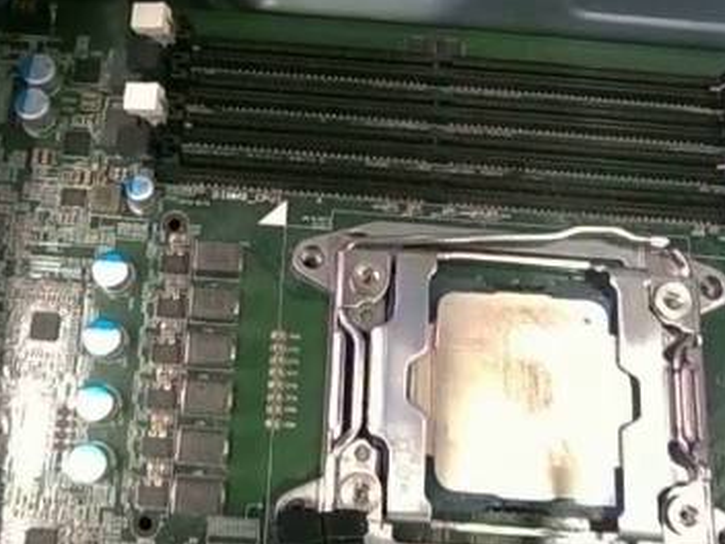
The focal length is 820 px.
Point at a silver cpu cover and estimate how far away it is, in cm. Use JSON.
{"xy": [515, 406], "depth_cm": 17.4}
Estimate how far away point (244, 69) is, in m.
0.199
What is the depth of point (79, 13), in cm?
20.4
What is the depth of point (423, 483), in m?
0.171
